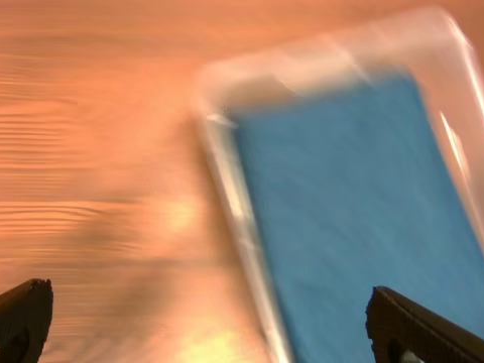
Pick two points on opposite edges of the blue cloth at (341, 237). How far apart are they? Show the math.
Physical size ≈ 20.9 cm
Edges: (266, 258), (461, 205)
Size in pixels = sqrt((461 - 266)^2 + (258 - 205)^2) = 202 px
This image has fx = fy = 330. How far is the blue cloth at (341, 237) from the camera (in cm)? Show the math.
Depth = focal length * physical size / size in pixels = 330 * 20.9 / 202 = 34.1 cm
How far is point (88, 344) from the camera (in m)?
0.378
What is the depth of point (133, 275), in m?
0.391
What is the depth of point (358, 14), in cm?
45.9
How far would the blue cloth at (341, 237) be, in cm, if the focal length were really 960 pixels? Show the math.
Depth = focal length * physical size / size in pixels = 960 * 20.9 / 202 = 99.3 cm
